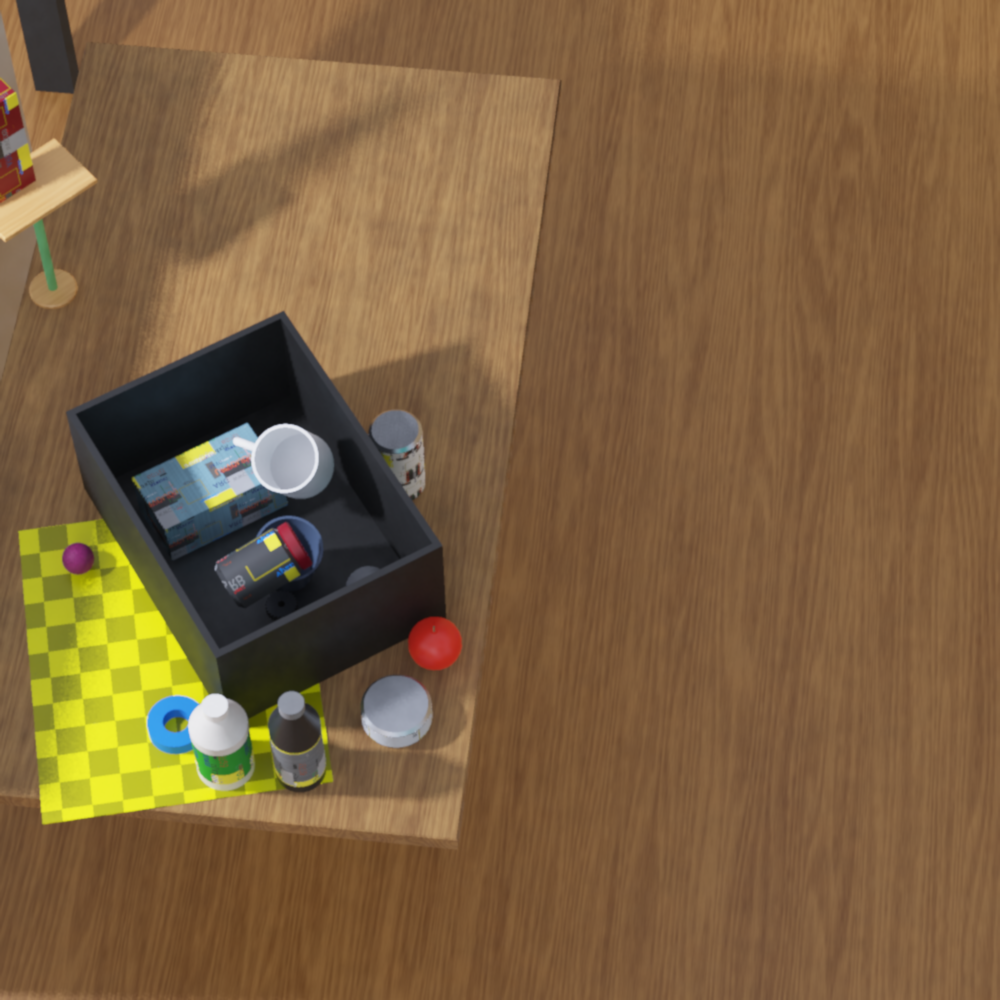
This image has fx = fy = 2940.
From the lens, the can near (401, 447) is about 12 feet away.
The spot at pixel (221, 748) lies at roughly 11 feet from the camera.
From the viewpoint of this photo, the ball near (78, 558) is 12 feet away.
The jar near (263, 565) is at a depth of 11 feet.
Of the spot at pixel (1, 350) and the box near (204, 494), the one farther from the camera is the spot at pixel (1, 350).
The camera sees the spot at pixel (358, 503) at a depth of 12 feet.
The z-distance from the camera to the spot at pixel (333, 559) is 12 feet.
